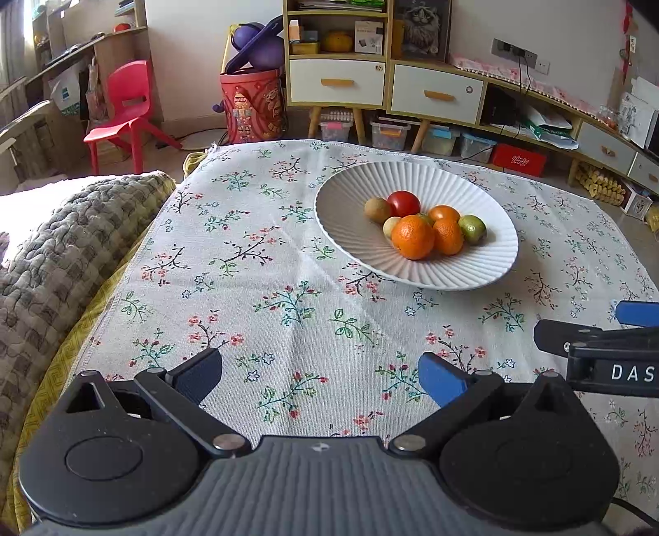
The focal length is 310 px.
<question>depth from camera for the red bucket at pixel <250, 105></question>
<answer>About 1.063m</answer>
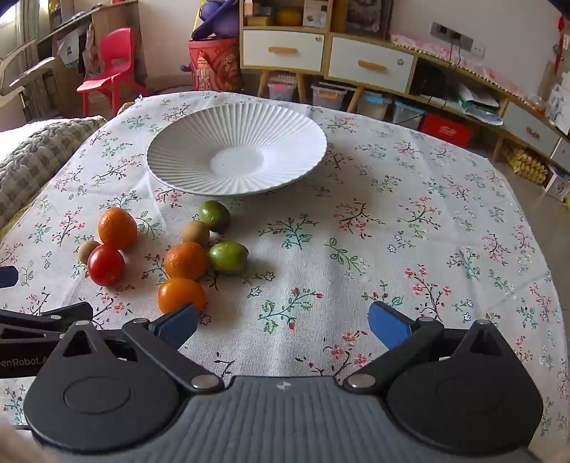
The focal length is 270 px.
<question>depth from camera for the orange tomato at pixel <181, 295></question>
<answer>About 0.179m</answer>
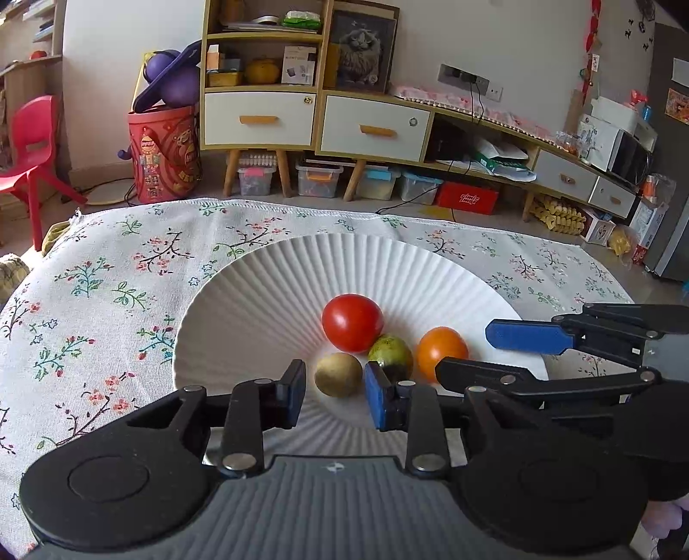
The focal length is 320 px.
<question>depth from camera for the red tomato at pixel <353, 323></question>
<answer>About 0.183m</answer>
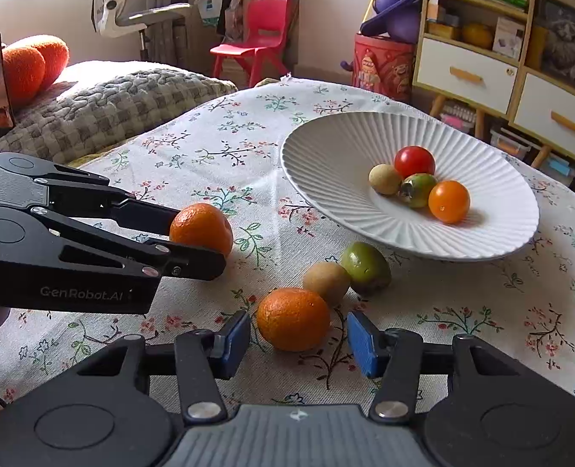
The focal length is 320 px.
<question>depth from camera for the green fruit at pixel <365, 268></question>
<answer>About 0.174m</answer>
